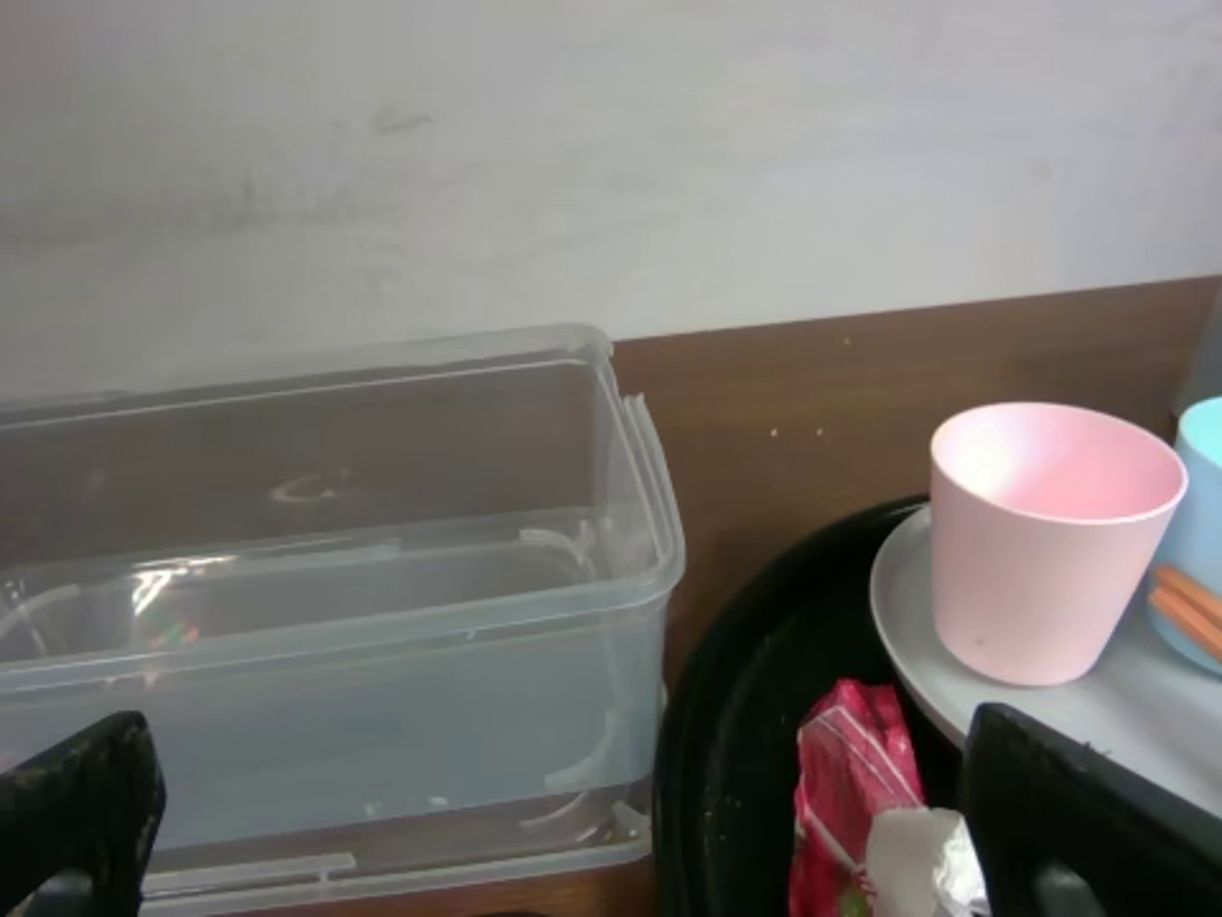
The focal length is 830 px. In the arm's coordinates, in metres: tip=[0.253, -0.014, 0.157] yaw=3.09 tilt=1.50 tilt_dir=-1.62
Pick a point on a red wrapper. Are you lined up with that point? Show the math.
Red wrapper: at (856, 755)
Going straight down, the gripper lands: below the picture
Gap right in the picture ≈ 0.084 m
Gap up in the picture ≈ 0.118 m
Picture right, in the arm's axes = (cos(yaw), sin(yaw)) = (cos(3.09), sin(3.09)) = (-0.999, 0.052)
Picture up, in the arm's axes = (-sin(yaw), cos(yaw)) = (-0.052, -0.999)
Move = gap right * picture right + gap up * picture up = 0.084 * (-0.999, 0.052) + 0.118 * (-0.052, -0.999) = (-0.090, -0.114) m
Target = tip + move = (0.253, -0.014) + (-0.090, -0.114) = (0.163, -0.128) m
Distance to move = sqrt((-0.090)^2 + (-0.114)^2) = 0.145 m
Lined up (within 0.02 m)? 0.145 >= 0.02, so no
